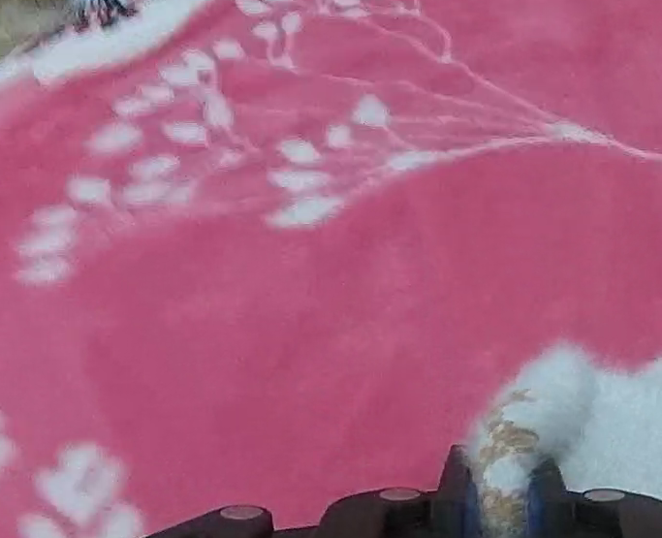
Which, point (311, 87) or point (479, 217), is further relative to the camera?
point (311, 87)

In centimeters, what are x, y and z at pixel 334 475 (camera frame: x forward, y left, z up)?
(17.3, 0.0, -5.0)

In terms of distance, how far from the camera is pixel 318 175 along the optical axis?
0.253 meters

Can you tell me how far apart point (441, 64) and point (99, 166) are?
14.5cm

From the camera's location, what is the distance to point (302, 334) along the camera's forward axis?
0.679 feet

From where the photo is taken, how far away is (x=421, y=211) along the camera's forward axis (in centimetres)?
22.9

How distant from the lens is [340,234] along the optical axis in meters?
0.231

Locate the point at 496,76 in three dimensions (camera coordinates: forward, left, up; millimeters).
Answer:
(271, -62, 76)

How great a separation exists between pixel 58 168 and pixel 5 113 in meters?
0.079

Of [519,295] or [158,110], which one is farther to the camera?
[158,110]

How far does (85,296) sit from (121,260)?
0.059 ft

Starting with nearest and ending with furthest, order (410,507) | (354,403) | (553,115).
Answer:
(410,507), (354,403), (553,115)

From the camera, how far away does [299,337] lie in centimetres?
20.6

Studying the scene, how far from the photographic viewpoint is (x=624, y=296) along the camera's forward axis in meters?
0.186

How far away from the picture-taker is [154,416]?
20.0cm

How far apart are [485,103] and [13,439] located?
20.0cm

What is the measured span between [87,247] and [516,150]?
0.157m

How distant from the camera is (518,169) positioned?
232 millimetres

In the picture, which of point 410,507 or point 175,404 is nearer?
point 410,507

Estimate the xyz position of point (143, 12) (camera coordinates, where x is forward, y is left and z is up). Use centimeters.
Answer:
(37.7, 10.8, 14.0)

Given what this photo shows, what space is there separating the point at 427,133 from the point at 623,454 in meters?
0.156

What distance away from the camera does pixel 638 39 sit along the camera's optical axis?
27.1cm

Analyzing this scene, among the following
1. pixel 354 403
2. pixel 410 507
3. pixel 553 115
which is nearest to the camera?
pixel 410 507
